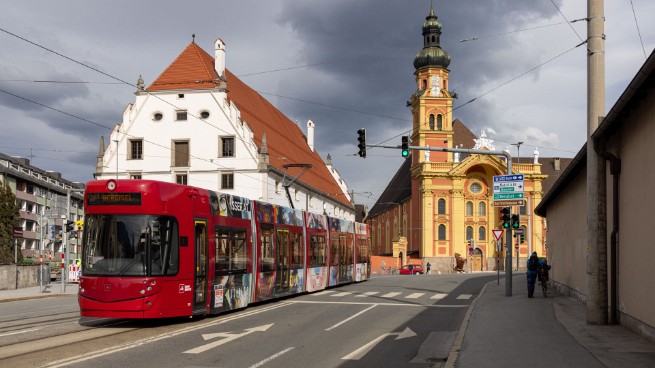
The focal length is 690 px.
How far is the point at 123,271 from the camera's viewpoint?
14.5 m

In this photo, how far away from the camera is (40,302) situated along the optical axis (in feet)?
84.3

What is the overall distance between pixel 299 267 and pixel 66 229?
14818 millimetres

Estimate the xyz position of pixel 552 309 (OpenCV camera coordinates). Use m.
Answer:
(6.17, 3.44, 18.95)

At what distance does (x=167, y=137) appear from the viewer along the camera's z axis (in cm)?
5209

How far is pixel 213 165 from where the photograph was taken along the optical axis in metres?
51.8

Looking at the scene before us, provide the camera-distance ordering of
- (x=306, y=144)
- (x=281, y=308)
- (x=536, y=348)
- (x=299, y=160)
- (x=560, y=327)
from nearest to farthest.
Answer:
(x=536, y=348) < (x=560, y=327) < (x=281, y=308) < (x=299, y=160) < (x=306, y=144)

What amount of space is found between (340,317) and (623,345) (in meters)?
7.53

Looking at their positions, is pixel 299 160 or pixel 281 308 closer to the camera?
pixel 281 308

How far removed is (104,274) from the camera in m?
14.5

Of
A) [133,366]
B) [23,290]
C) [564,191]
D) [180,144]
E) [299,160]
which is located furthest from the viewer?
[299,160]

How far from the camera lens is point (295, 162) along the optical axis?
63.5m

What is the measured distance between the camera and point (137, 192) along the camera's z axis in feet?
48.6

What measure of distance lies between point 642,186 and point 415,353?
195 inches

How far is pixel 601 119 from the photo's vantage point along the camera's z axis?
14711 millimetres

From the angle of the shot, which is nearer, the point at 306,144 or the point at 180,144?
the point at 180,144

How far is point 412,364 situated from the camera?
1067 centimetres

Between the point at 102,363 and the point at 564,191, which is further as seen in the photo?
the point at 564,191

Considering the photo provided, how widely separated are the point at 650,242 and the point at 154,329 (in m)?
9.65

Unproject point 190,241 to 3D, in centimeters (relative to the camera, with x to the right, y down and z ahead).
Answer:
(-308, 129, 1555)

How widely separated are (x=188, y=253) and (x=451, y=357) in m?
6.97

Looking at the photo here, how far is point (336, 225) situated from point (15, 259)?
21.8m

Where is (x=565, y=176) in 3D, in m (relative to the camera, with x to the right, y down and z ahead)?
(7.37, -0.23, 21.41)
